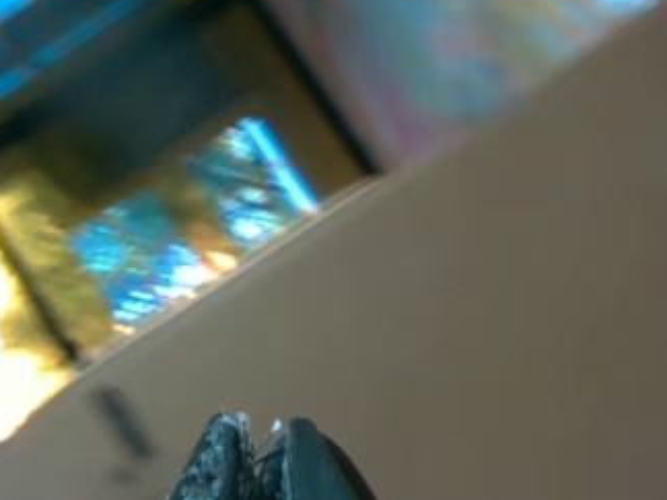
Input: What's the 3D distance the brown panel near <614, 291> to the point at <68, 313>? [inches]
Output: 95 in
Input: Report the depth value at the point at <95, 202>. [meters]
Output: 2.59 m
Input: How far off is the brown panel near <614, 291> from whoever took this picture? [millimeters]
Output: 552 mm
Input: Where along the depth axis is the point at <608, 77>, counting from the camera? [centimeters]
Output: 55 cm
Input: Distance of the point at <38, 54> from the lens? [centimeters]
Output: 253 cm
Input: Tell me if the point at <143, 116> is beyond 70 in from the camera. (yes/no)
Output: yes
